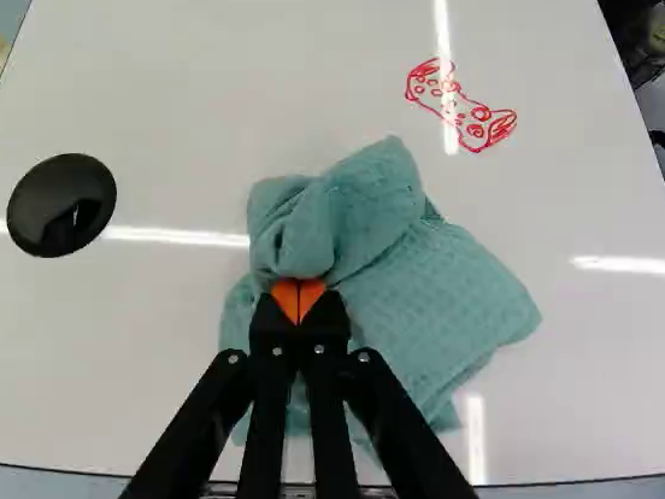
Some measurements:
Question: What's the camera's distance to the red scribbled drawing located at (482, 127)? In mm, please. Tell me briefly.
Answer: Estimated at 244 mm.

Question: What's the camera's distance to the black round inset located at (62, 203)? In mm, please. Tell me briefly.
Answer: Estimated at 230 mm.

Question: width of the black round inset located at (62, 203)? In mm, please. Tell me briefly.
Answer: Looks like 90 mm.

